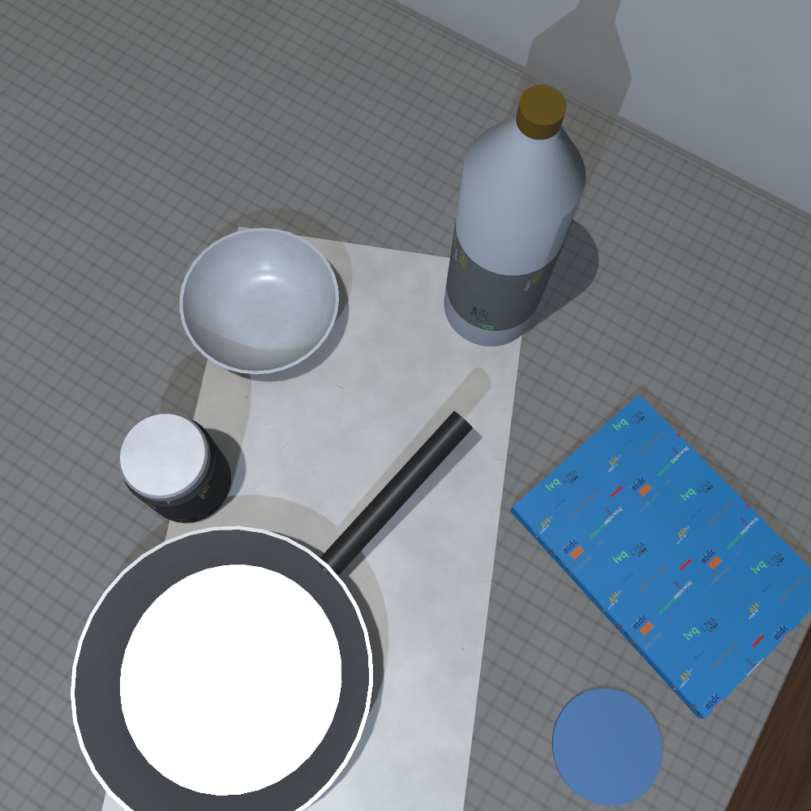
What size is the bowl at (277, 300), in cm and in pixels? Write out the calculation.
True span ≈ 14.5 cm
Edges: (179, 300), (338, 300)
Span in pixels = 338 - 179 = 159 px
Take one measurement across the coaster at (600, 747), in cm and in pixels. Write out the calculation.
True span ≈ 9.1 cm
Edges: (552, 747), (662, 747)
Span in pixels = 662 - 552 = 110 px
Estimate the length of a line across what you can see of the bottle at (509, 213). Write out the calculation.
True span ≈ 8.4 cm
Edges: (460, 194), (565, 235)
Span in pixels = sqrt((565 - 460)^2 + (235 - 194)^2) = 113 px
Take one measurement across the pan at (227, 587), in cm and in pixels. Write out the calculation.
True span ≈ 20.1 cm
Edges: (140, 556), (368, 639)
Span in pixels = sqrt((368 - 140)^2 + (639 - 556)^2) = 243 px
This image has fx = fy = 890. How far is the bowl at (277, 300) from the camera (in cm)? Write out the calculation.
Distance from the camera = focal length * true span / span in pixels = 890 * 14.5 / 159 = 81.2 cm
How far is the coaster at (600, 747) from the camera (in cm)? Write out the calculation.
Distance from the camera = focal length * true span / span in pixels = 890 * 9.1 / 110 = 73.6 cm
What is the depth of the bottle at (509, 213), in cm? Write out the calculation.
Distance from the camera = focal length * true span / span in pixels = 890 * 8.4 / 113 = 66.2 cm
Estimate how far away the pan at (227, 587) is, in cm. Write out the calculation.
Distance from the camera = focal length * true span / span in pixels = 890 * 20.1 / 243 = 73.6 cm
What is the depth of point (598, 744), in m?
0.74
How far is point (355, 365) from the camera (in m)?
0.84
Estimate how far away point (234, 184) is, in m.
0.90
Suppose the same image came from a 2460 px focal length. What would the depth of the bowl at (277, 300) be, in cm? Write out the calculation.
Distance from the camera = focal length * true span / span in pixels = 2460 * 14.5 / 159 = 224.3 cm
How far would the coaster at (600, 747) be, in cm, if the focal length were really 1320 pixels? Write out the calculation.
Distance from the camera = focal length * true span / span in pixels = 1320 * 9.1 / 110 = 109.2 cm
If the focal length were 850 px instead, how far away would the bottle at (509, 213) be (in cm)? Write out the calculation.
Distance from the camera = focal length * true span / span in pixels = 850 * 8.4 / 113 = 63.2 cm
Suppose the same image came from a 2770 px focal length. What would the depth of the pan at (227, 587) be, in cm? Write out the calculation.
Distance from the camera = focal length * true span / span in pixels = 2770 * 20.1 / 243 = 229.1 cm
